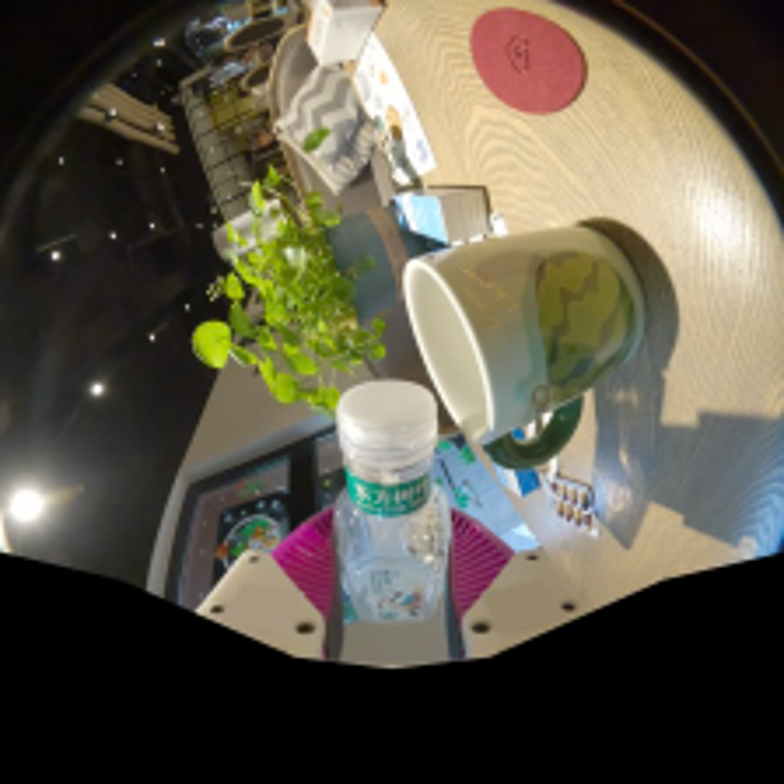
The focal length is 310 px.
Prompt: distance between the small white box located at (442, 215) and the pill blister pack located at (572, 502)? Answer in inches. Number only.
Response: 10.7

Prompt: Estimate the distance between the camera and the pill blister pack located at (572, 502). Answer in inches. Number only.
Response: 9.4

